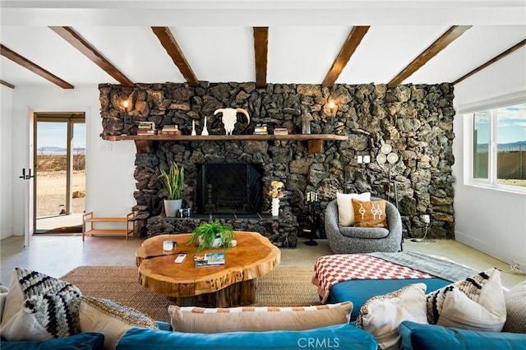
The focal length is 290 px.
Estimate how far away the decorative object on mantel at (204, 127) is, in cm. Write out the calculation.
Opposite edges: (205, 116), (205, 135)
True size ≈ 31.5 cm
Size in the image = 135 − 116 = 19 px
Depth = focal length × true size ÷ size in the image = 290 × 31.5 ÷ 19 = 480.8 cm
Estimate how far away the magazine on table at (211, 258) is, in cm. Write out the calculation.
Opposite edges: (193, 261), (224, 258)
True size ≈ 25.4 cm
Size in the image = √((224 − 193)² + (261 − 258)²) = 31 px
Depth = focal length × true size ÷ size in the image = 290 × 25.4 ÷ 31 = 237.6 cm
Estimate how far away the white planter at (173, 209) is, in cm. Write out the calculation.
Opposite edges: (163, 205), (181, 205)
True size ≈ 28.0 cm
Size in the image = 181 − 163 = 18 px
Depth = focal length × true size ÷ size in the image = 290 × 28.0 ÷ 18 = 451.1 cm
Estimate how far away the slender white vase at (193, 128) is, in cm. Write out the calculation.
Opposite edges: (192, 119), (194, 135)
True size ≈ 26.2 cm
Size in the image = √((194 − 192)² + (135 − 119)²) = 16 px
Depth = focal length × true size ÷ size in the image = 290 × 26.2 ÷ 16 = 474.9 cm
